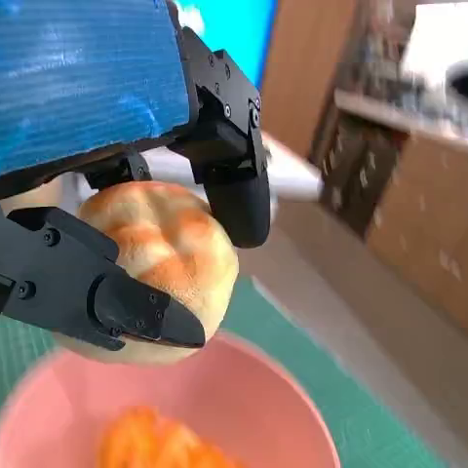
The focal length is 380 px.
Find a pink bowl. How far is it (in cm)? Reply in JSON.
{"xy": [269, 415], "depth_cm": 28.5}
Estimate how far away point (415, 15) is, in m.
2.64
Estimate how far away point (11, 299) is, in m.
0.08
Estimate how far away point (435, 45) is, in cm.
250.0
